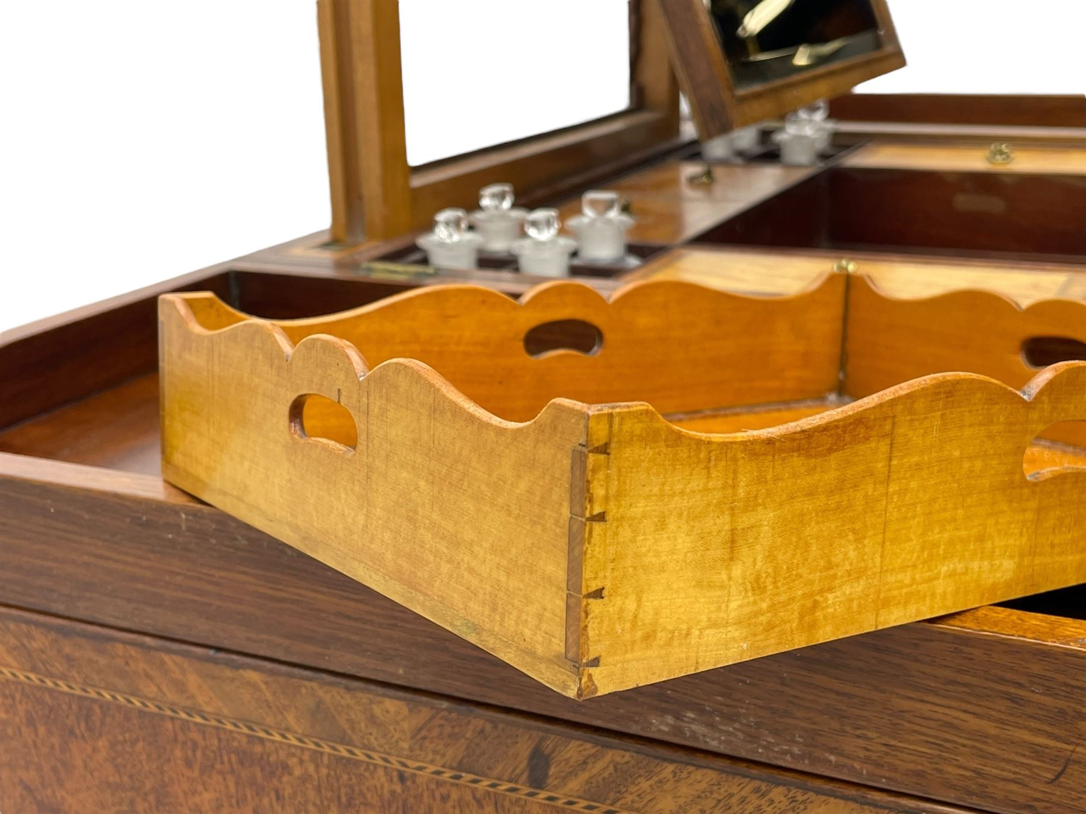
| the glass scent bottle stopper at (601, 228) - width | 33 mm. |
